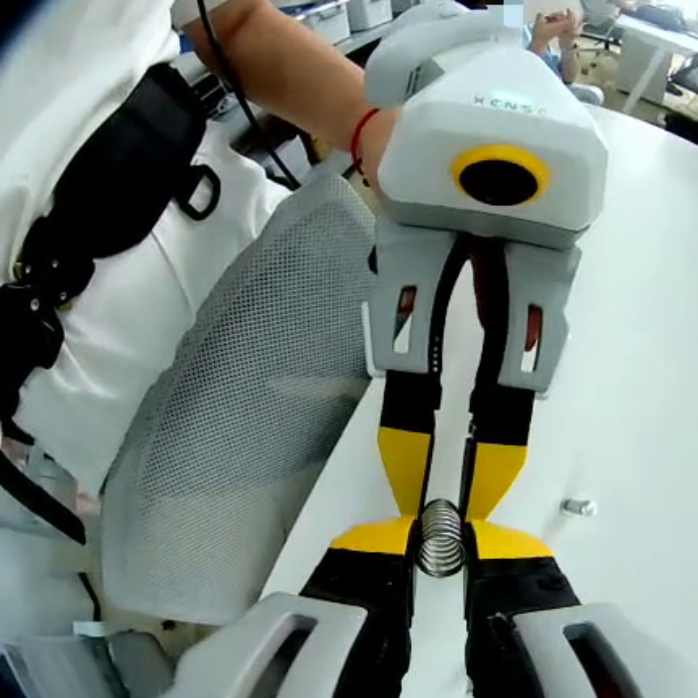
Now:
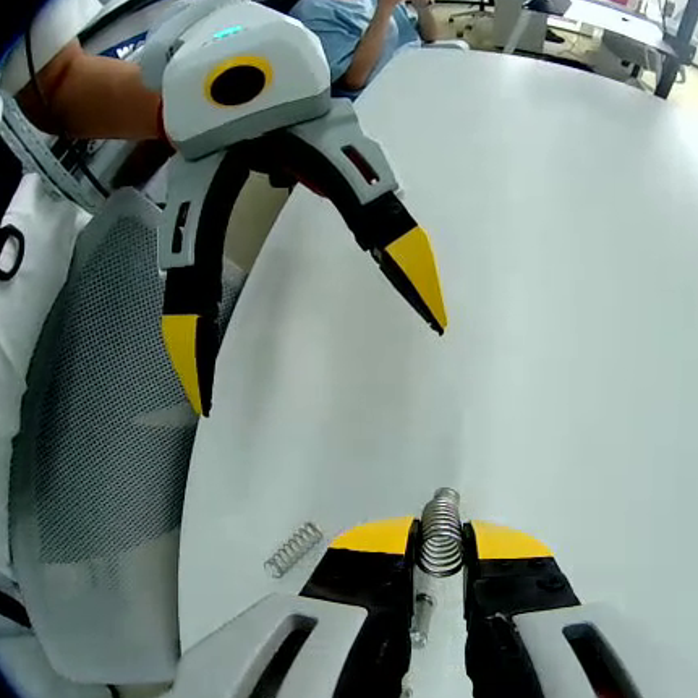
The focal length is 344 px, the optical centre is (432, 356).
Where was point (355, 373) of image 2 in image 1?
hidden
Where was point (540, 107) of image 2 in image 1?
[668, 185]
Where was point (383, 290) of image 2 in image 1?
hidden
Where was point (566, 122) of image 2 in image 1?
[688, 203]
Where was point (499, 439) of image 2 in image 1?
[610, 459]
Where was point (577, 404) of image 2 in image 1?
[667, 444]
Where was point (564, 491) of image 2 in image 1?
[646, 508]
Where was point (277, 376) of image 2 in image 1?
[443, 375]
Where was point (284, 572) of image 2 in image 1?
hidden
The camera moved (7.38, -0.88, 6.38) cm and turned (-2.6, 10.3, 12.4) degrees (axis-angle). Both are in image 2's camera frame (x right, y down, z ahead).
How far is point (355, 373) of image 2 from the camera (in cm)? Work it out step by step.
Same point in image 1: hidden, so can't triangulate
Estimated depth ≈ 24.0 cm
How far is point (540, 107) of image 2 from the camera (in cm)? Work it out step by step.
Same point in image 1: (668, 185)
Lens distortion: too large to triangulate
Estimated depth ≈ 34.1 cm
